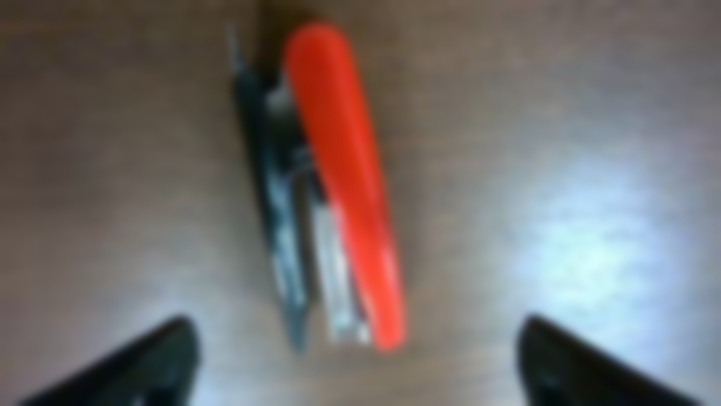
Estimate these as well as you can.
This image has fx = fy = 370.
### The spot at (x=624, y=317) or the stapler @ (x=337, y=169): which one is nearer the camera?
The stapler @ (x=337, y=169).

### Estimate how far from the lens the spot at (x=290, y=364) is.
About 154 mm.

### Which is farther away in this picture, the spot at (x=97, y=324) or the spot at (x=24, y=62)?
The spot at (x=97, y=324).

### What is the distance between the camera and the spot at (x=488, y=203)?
About 130 mm.

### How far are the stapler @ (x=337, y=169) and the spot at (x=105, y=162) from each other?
About 78 mm.

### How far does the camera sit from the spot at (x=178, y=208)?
About 122 mm.

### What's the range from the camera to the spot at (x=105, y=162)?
About 114 mm.

